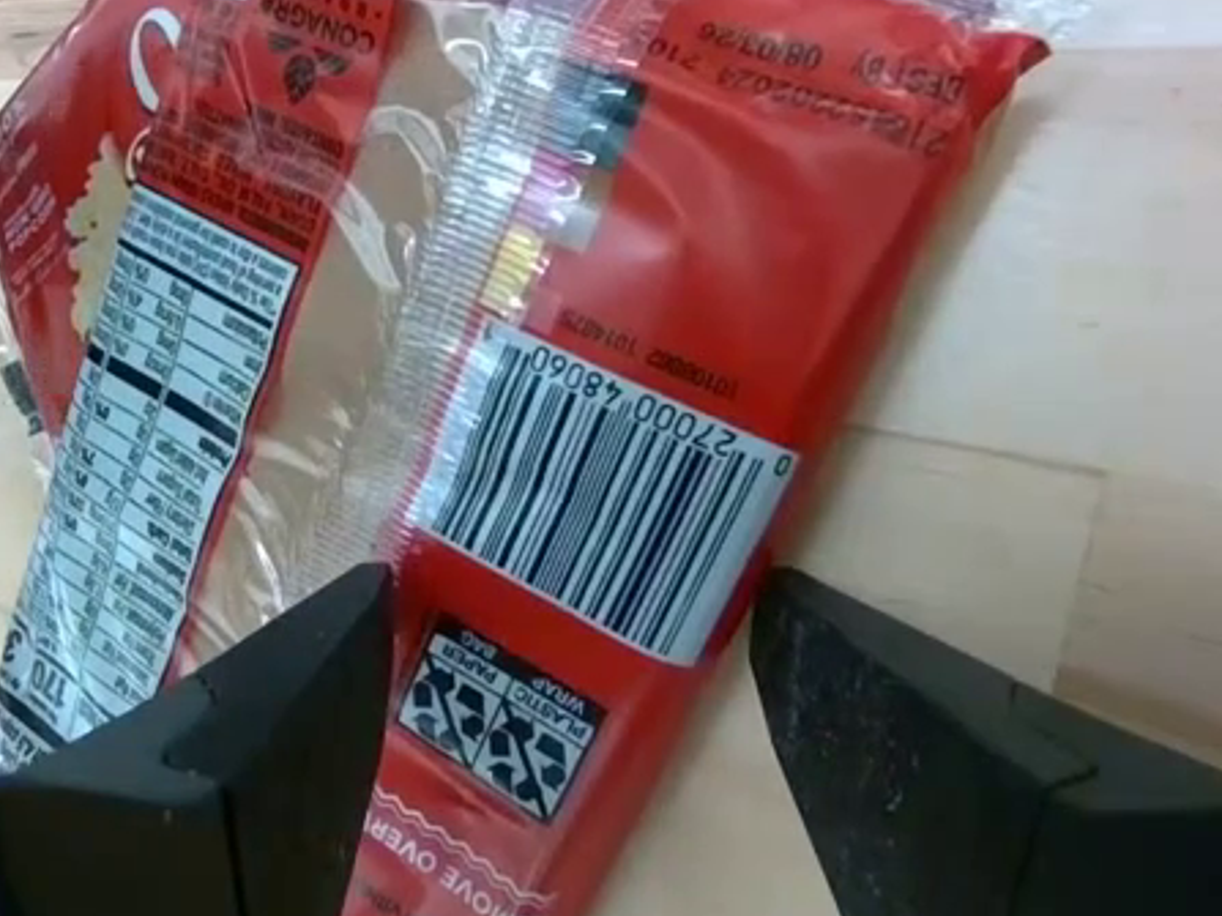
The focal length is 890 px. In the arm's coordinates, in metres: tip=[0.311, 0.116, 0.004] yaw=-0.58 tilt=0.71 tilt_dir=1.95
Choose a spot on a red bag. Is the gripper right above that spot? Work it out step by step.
Red bag: pixel (630, 422)
Where the gripper would land: (575, 602)
Gap right in the image: about 0.012 m
Gap up in the image: about 0.021 m
Image right, in the arm's axes = (cos(yaw), sin(yaw)) = (cos(-0.58), sin(-0.58)) = (0.836, -0.548)
Image up, in the arm's axes = (-sin(yaw), cos(yaw)) = (0.548, 0.836)
Move = gap right * image right + gap up * image up = 0.012 * (0.836, -0.548) + 0.021 * (0.548, 0.836) = (0.022, 0.011) m
New position = tip + move = (0.311, 0.116) + (0.022, 0.011) = (0.333, 0.127) m
Length of the move = sqrt(0.022^2 + 0.011^2) = 0.025 m
Lined up (within 0.02 m)? 0.025 >= 0.02, so no
